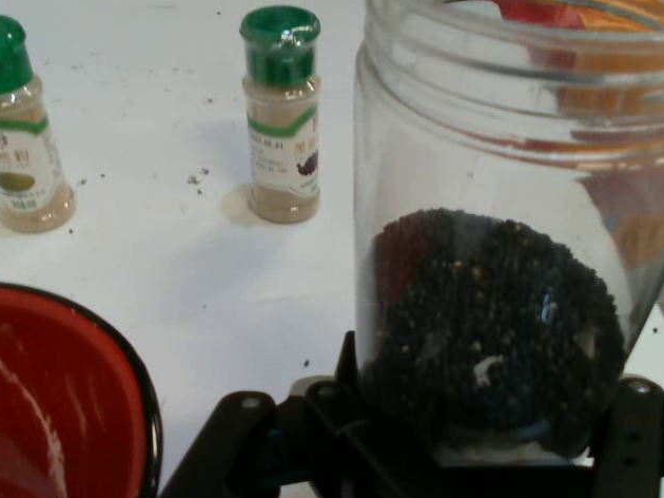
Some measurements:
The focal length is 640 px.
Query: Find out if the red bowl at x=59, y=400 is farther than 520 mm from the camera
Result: no
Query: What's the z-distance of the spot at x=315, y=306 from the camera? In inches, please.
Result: 12.0 in
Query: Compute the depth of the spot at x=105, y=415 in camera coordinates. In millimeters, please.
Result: 205 mm
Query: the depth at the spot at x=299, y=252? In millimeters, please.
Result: 333 mm
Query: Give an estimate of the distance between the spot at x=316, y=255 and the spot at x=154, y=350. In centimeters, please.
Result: 9.4 cm
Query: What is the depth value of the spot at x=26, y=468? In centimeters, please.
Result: 23.0 cm
